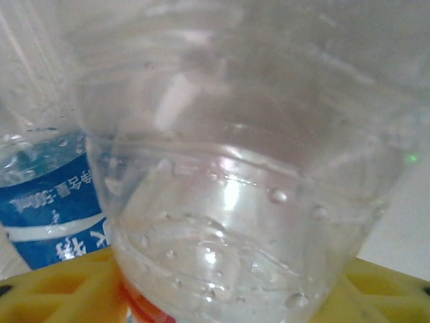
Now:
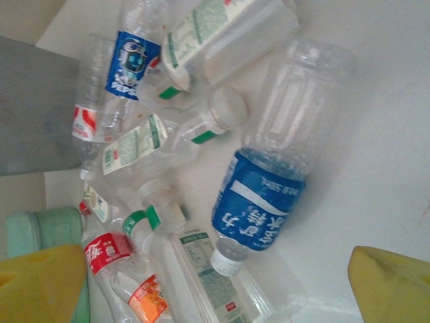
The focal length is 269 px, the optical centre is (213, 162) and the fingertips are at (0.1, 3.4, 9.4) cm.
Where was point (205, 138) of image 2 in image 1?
out of view
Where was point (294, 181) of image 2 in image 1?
[70, 165]
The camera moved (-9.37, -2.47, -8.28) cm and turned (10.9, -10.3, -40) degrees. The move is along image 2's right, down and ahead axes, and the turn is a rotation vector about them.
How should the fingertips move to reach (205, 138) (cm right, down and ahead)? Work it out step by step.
In image 1: out of view, so can't triangulate
Depth by eye ~ 27.6 cm
Right of the camera = (x - centre x) * depth / focal length = (205 - 213) * 27.6 / 269 = -0.8 cm
Down from the camera = (y - centre y) * depth / focal length = (138 - 162) * 27.6 / 269 = -2.5 cm
From the fingertips = (right, down, depth) - fingertips = (-0.8, -2.5, 27.6) - (0.1, 3.4, 9.4) = (-0.9, -5.9, 18.2) cm
Between the fingers? no
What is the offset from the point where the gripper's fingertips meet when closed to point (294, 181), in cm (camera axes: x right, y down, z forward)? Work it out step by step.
In image 1: (70, 165)
Lens distortion: small
Corrected for the turn = (70, 165) rotated by (-10.9, 10.3, 40) degrees = (137, 140)
Disparity in x = 137 - 294 = -157 px
Pixels from centre = 137 - 213 = -76 px
Depth = (focal length * move right - pixels from centre * move ahead) / disparity = (269 * (-9.37) - (-76) * (-8.28)) / (-157) = (-2520.53 - 629.28) / (-157) = -3149.81 / (-157) = 20.1 cm
Right of the camera = (x - centre x) * depth / focal length = (294 - 213) * 20.1 / 269 = 6.1 cm
Down from the camera = (y - centre y) * depth / focal length = (181 - 162) * 20.1 / 269 = 1.4 cm
From the fingertips = (right, down, depth) - fingertips = (6.1, 1.4, 20.1) - (0.1, 3.4, 9.4) = (6.0, -2.0, 10.7) cm
Between the fingers? no
